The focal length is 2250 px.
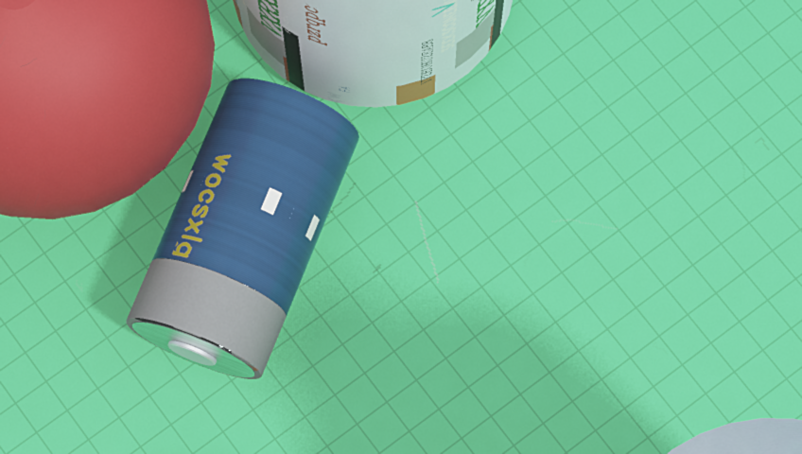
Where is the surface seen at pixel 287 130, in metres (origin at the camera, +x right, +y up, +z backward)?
(-0.025, 0.022, -0.503)

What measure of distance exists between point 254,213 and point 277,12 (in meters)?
0.045

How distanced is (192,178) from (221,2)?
0.059 m

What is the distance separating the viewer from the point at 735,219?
0.532 m

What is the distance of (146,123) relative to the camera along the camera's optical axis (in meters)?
0.484

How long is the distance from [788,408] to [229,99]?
14.7 centimetres

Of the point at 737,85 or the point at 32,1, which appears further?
the point at 737,85

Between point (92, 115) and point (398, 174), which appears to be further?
point (398, 174)

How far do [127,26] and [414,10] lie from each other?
0.061 metres

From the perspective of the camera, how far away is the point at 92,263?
528mm

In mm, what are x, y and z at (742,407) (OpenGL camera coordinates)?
(79, -42, -519)

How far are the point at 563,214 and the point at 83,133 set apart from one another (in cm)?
12.1

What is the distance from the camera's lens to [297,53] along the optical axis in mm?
511

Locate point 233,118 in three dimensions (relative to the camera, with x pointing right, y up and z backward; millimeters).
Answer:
(-38, 24, -507)

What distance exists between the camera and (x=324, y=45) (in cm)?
49.9

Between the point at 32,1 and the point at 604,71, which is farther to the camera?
the point at 604,71

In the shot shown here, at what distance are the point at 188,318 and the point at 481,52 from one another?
0.098 meters

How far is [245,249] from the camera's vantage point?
496mm

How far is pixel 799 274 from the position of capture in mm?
528

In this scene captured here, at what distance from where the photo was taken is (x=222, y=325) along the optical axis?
492 mm

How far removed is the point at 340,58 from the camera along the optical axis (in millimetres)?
504
